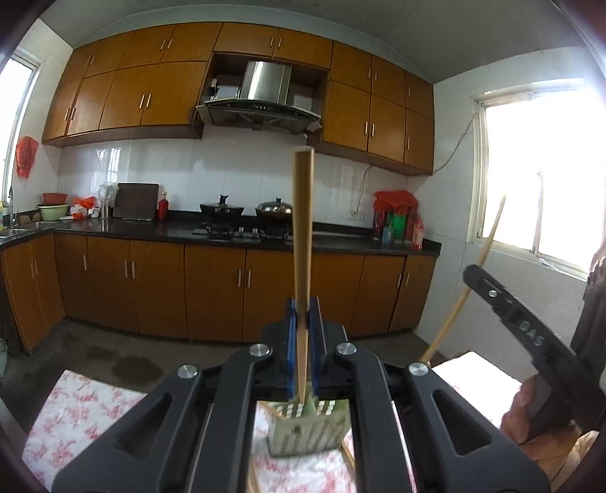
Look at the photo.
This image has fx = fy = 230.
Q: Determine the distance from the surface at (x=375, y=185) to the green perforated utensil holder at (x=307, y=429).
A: approximately 7.2 feet
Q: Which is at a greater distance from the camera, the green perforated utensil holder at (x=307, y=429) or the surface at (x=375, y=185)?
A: the surface at (x=375, y=185)
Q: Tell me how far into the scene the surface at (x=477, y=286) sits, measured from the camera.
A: approximately 0.5 feet
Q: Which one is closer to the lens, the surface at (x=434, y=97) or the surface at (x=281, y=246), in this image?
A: the surface at (x=281, y=246)
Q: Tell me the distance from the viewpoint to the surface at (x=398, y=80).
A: approximately 5.2 feet
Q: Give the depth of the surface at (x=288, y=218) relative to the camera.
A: approximately 5.3 feet
